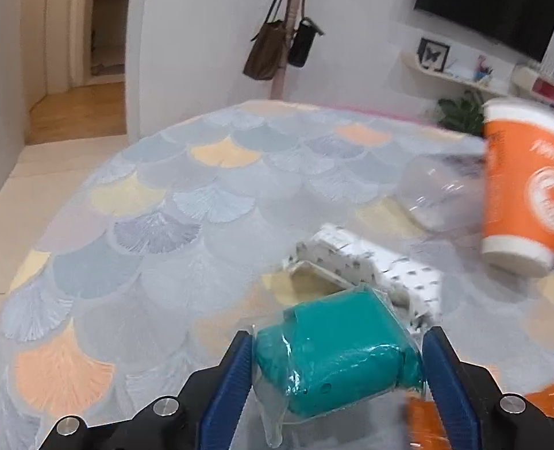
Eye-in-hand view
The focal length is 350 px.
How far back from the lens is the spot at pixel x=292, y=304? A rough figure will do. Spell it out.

eighteen centimetres

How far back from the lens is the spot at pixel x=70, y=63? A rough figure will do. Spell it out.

two hundred forty-one centimetres

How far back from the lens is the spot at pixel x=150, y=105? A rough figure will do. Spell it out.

one hundred sixty-three centimetres

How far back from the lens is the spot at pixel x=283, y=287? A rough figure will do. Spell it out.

nineteen centimetres

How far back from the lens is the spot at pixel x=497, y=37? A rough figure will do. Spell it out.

one hundred fifty-five centimetres

